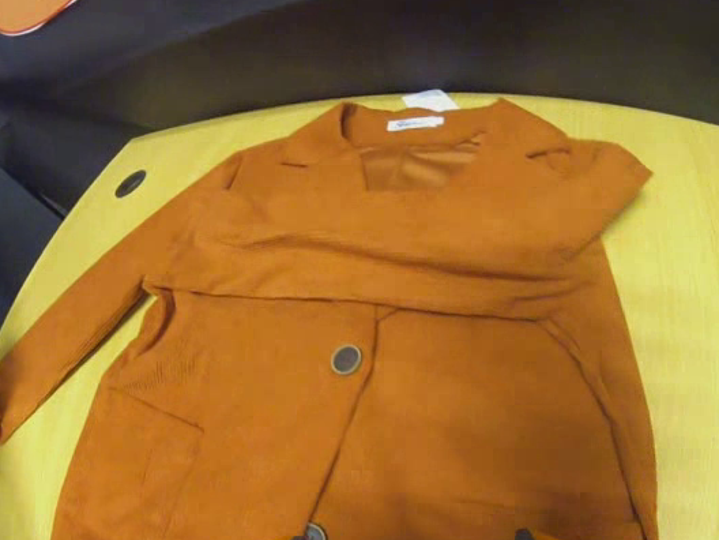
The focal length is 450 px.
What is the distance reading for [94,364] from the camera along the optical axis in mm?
368

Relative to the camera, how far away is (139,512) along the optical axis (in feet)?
0.830

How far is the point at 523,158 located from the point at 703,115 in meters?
0.262

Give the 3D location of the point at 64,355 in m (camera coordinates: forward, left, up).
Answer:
(0.382, 0.316, -0.080)

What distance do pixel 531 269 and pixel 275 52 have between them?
15.73 inches

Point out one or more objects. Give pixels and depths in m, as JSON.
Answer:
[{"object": "orange buttoned garment", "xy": [379, 405], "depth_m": 0.252}]

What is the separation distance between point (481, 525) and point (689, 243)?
280mm

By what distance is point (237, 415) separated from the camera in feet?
0.906

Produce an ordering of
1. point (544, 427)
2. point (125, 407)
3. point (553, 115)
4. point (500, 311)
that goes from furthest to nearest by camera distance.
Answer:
1. point (553, 115)
2. point (125, 407)
3. point (500, 311)
4. point (544, 427)

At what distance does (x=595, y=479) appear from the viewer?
0.612 ft

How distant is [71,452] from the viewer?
312 mm

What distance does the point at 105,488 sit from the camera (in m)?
0.274

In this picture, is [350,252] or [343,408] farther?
[350,252]

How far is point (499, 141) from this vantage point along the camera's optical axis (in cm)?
37.2

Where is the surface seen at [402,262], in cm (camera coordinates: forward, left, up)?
(30.1, -2.9, 0.6)

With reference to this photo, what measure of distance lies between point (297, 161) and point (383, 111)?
0.118 metres

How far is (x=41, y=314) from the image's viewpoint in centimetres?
44.4

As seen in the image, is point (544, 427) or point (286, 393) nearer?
point (544, 427)
